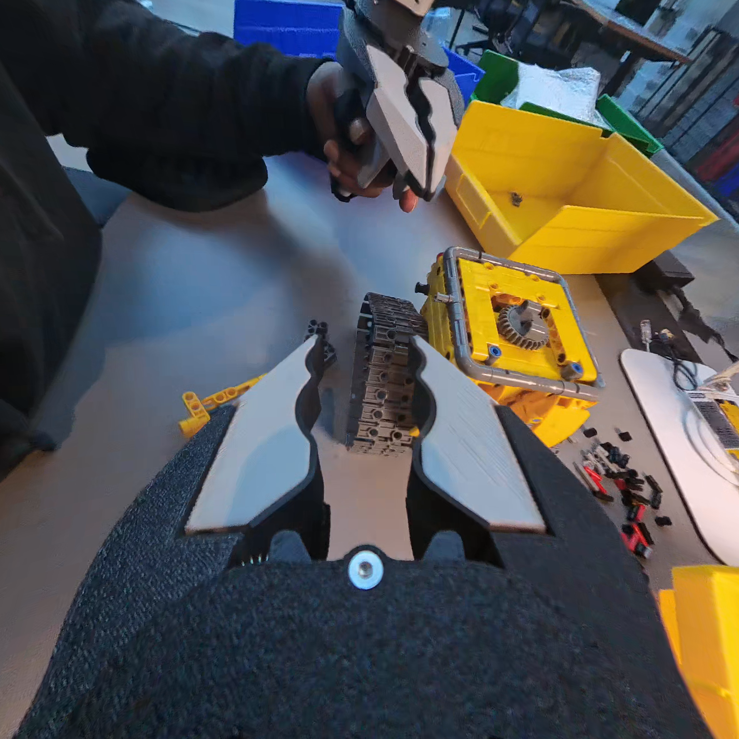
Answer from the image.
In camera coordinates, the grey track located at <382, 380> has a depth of 19.1 cm.
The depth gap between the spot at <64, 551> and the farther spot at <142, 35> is 8.1 cm.
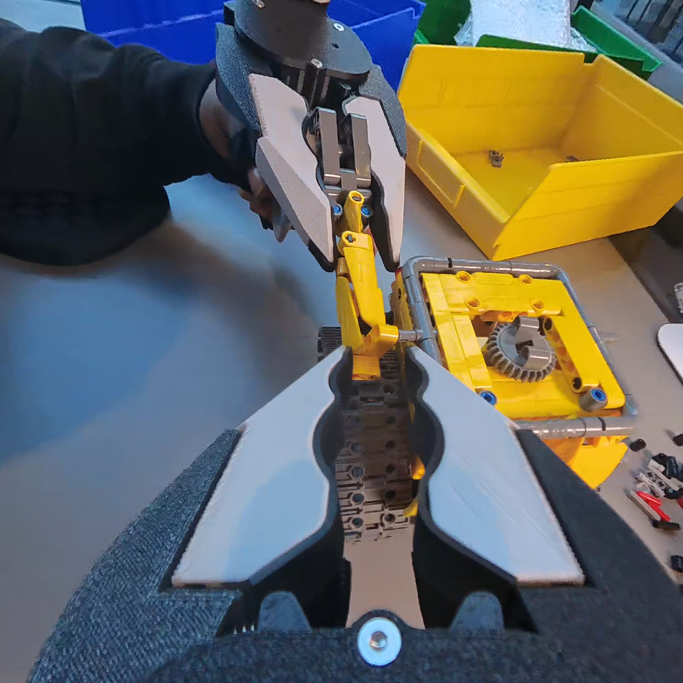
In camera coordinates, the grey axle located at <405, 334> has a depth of 15.4 cm.
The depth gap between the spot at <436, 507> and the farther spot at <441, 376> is 4.3 cm.
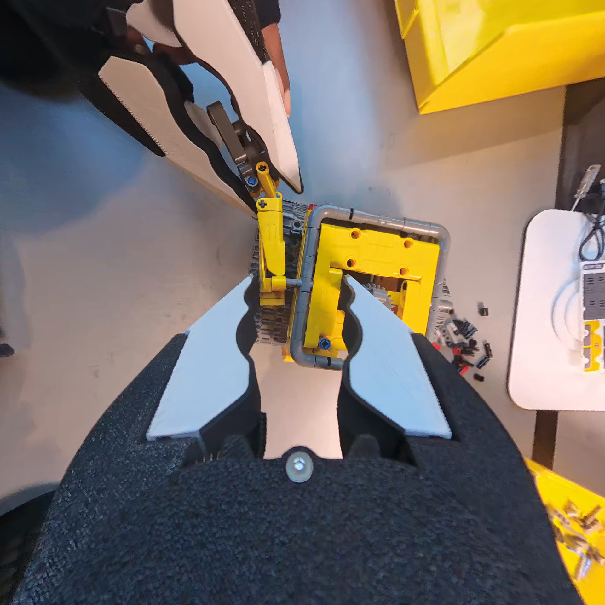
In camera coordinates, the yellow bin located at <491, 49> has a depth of 17.4 cm.
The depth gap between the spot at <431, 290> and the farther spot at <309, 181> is 10.5 cm.
